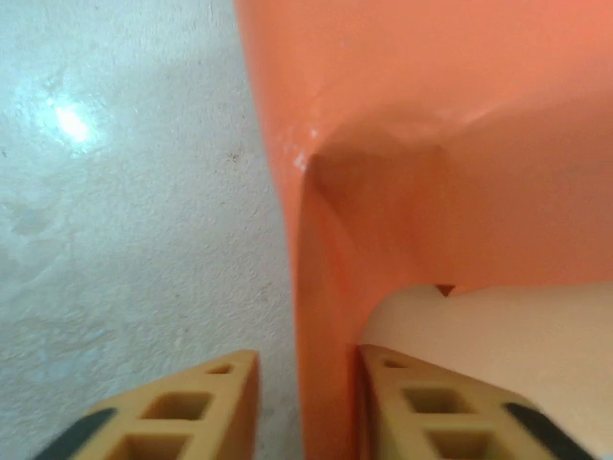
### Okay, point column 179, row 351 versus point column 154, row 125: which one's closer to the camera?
Point column 179, row 351.

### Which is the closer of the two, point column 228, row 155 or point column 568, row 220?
Point column 568, row 220.

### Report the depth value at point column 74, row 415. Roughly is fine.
11 cm.

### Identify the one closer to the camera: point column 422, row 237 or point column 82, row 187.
Point column 422, row 237.

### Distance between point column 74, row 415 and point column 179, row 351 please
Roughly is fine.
4 cm.

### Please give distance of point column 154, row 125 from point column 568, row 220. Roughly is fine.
14 cm.

